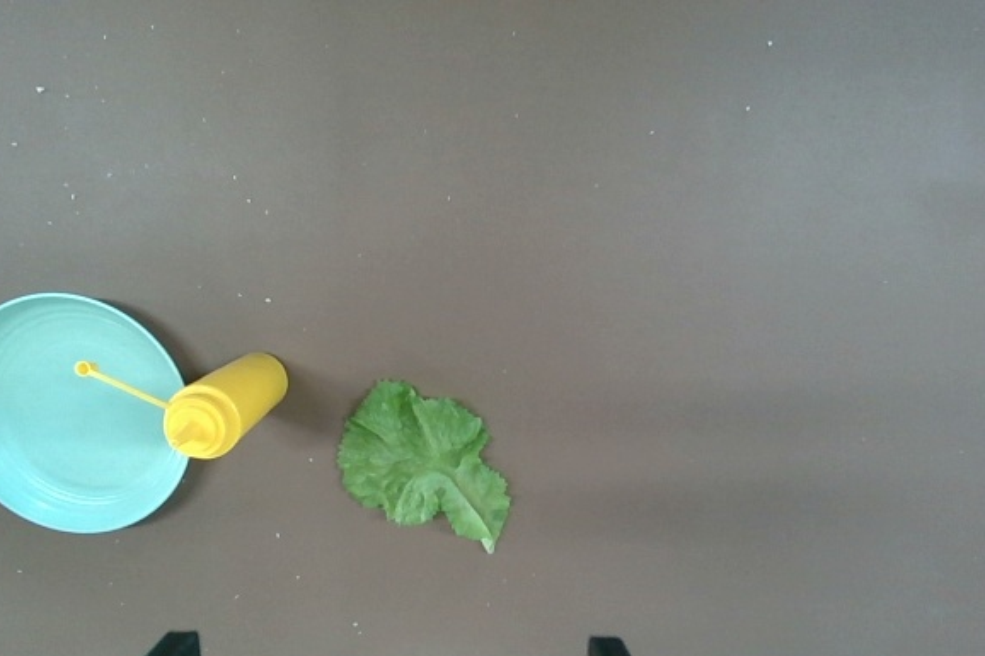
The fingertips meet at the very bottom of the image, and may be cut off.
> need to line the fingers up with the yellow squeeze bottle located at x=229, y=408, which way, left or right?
left
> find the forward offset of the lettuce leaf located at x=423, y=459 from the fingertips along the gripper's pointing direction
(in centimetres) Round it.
38 centimetres
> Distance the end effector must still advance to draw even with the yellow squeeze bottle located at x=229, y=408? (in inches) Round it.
10 inches
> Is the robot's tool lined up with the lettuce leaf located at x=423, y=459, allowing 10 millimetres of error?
no
